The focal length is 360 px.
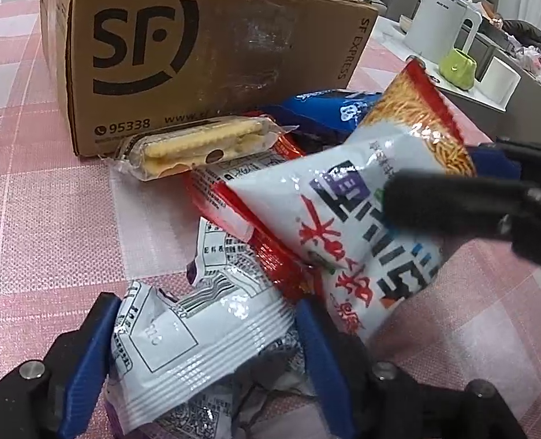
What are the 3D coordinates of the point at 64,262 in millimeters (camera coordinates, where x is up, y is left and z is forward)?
(-26, 114, 175)

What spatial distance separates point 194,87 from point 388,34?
1385mm

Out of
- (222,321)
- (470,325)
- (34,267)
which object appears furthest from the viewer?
(470,325)

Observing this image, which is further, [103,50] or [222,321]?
[103,50]

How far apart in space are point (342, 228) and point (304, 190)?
0.02 meters

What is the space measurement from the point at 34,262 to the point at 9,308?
33 mm

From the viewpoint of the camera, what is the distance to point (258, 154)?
0.707 ft

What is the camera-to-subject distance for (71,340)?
0.277 ft

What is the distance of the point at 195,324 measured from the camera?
4.37 inches

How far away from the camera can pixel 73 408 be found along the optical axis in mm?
65

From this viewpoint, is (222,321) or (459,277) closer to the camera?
(222,321)

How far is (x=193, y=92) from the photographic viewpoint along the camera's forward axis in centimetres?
23.5

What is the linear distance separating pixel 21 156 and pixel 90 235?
0.10 metres

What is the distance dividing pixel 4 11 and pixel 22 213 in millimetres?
466

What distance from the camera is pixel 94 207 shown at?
205 mm

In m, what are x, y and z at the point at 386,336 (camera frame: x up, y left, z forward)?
(-0.074, -0.076, 0.210)

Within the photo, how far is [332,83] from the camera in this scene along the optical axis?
1.030 feet

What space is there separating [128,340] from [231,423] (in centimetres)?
5.3

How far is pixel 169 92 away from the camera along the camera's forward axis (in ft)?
0.73

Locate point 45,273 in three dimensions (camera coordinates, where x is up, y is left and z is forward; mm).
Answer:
(-32, 123, 167)

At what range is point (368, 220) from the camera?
0.431 ft

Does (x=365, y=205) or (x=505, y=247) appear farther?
(x=505, y=247)

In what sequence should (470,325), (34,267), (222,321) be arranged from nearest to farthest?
(222,321), (34,267), (470,325)
